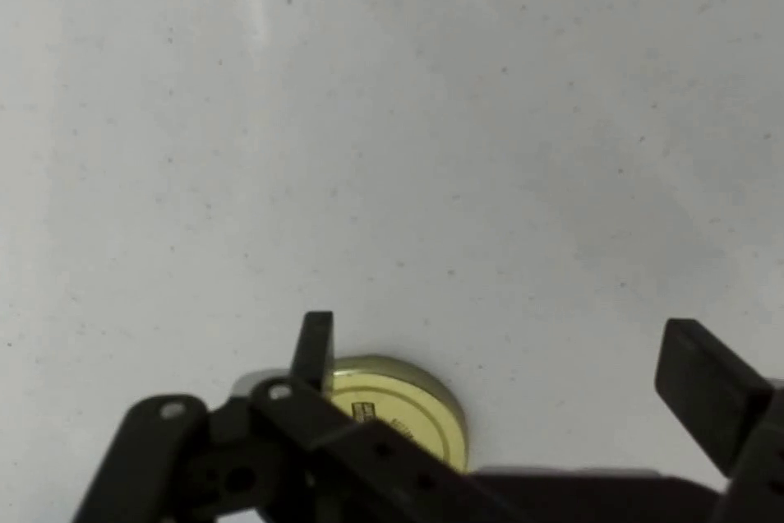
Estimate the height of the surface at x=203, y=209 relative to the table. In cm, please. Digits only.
0.0
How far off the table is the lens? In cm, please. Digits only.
16.7
